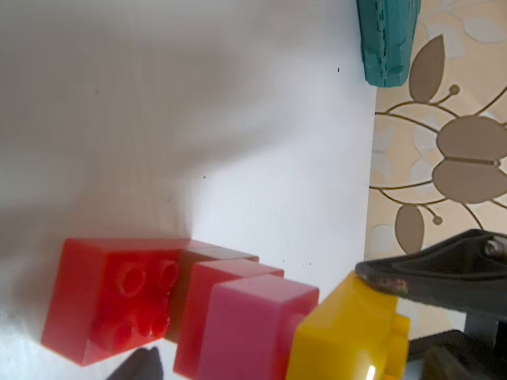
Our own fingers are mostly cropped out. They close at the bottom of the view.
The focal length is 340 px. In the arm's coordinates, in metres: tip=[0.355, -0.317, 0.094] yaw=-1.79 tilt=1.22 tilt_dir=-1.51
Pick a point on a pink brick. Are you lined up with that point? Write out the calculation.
Pink brick: at (258, 308)
Where the gripper would land if it went straight down: (184, 333)
Gap right in the picture ≈ -0.005 m, ignoring height (the point only appears right of the landing spot because of the viewpoint)
Gap up in the picture ≈ 0.017 m
Picture right, in the arm's axes = (cos(yaw), sin(yaw)) = (cos(-1.79), sin(-1.79)) = (-0.217, -0.976)
Picture up, in the arm's axes = (-sin(yaw), cos(yaw)) = (0.976, -0.217)
Move = gap right * picture right + gap up * picture up = -0.005 * (-0.217, -0.976) + 0.017 * (0.976, -0.217) = (0.018, 0.001) m
Goal = tip + move = (0.355, -0.317) + (0.018, 0.001) = (0.373, -0.316) m
Length of the move = sqrt(0.018^2 + 0.001^2) = 0.018 m
Lined up (within 0.02 m)? 0.018 < 0.02, so yes
